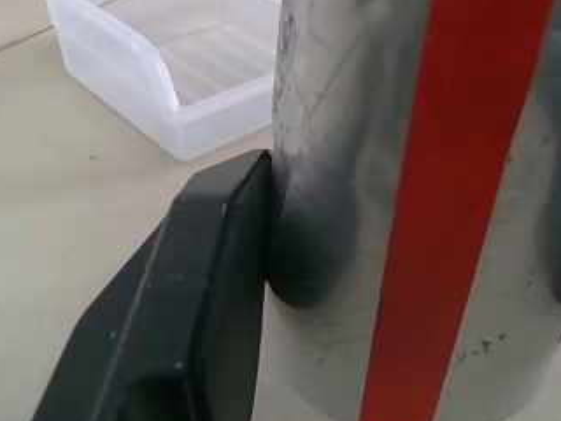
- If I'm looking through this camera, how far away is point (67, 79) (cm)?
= 30.0
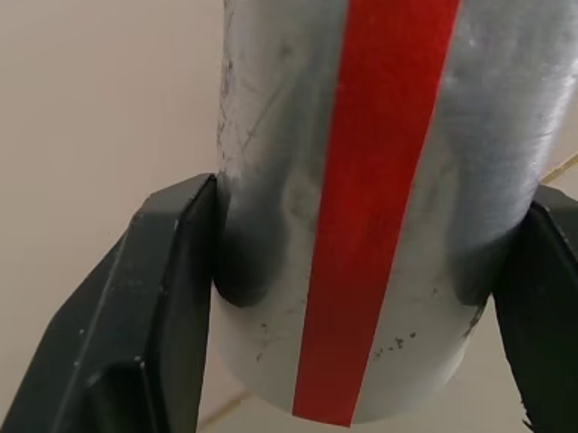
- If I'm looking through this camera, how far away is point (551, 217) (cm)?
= 7.7
